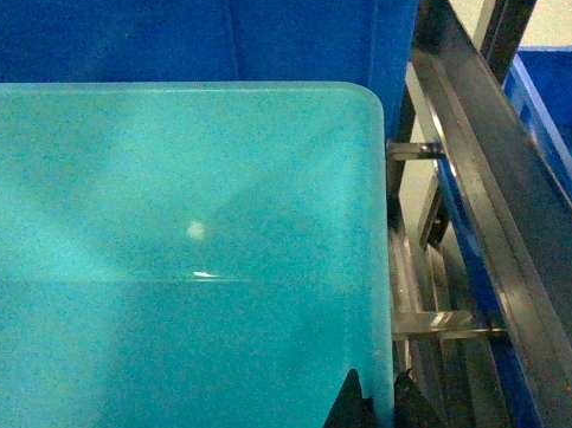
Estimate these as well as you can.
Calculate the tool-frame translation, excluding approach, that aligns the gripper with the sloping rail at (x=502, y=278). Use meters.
Right by 0.107 metres; down by 0.105 metres.
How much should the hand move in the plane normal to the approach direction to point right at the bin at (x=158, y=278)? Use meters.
Left by 0.096 metres; down by 0.046 metres.
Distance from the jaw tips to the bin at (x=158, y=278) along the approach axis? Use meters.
0.118 metres.
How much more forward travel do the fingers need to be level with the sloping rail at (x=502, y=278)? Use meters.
0.219 metres.
